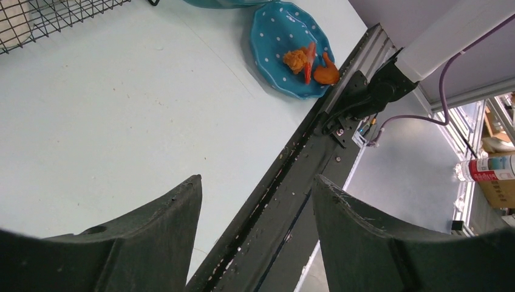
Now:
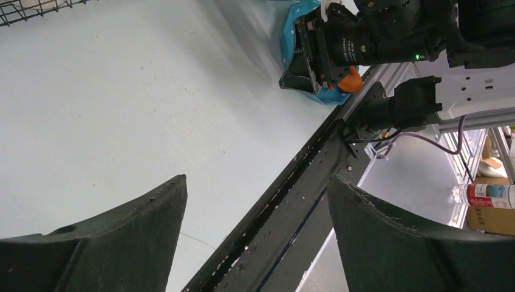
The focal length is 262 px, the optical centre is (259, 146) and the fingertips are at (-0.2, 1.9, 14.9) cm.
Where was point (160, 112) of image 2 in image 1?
[136, 128]
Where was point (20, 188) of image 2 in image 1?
[7, 215]
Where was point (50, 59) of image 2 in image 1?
[23, 92]
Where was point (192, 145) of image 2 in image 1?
[172, 155]
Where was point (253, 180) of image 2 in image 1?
[239, 182]
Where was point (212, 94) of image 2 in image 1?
[187, 104]
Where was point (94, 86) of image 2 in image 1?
[69, 112]
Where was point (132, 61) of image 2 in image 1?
[103, 84]
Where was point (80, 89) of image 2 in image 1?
[56, 117]
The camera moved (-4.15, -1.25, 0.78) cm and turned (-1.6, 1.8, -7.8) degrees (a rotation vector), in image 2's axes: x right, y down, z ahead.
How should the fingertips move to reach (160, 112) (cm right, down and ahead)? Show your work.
Match in image 1: (136, 128)
Lens distortion: small
Without the rotation = (136, 128) rotated by (1.6, -1.8, 7.8) degrees = (130, 103)
Parallax in x = 130 - 160 = -30 px
Pixels from centre = 130 - 259 = -129 px
Depth = (focal length * move right - pixels from centre * move ahead) / parallax = (262 * (-4.15) - (-129) * 0.78) / (-30) = (-1087.3 - (-100.62)) / (-30) = -986.68 / (-30) = 32.9 cm
Right of the camera = (x - centre x) * depth / focal length = (160 - 259) * 32.9 / 262 = -12.4 cm
Down from the camera = (y - centre y) * depth / focal length = (112 - 146) * 32.9 / 262 = -4.3 cm
From the fingertips = (right, down, depth) - fingertips = (-12.4, -4.3, 32.9) - (-0.2, 1.9, 14.9) = (-12.2, -6.2, 18.0) cm
Would closing now pinch that exact spot? no
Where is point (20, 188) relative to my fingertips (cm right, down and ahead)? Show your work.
Match in image 1: (7, 215)
Lens distortion: small
Without the rotation = (7, 215) rotated by (1.6, -1.8, 7.8) degrees = (-15, 173)
Parallax in x = -15 - 20 = -35 px
Pixels from centre = -15 - 259 = -274 px
Depth = (focal length * move right - pixels from centre * move ahead) / parallax = (262 * (-4.15) - (-274) * 0.78) / (-35) = (-1087.3 - (-213.72)) / (-35) = -873.58 / (-35) = 25.0 cm
Right of the camera ~ -23.1 cm
Down from the camera ~ 4.1 cm
From the fingertips = (right, down, depth) - fingertips = (-23.1, 4.1, 25.0) - (-0.2, 1.9, 14.9) = (-22.9, 2.2, 10.1) cm
Would closing now pinch that exact spot? no
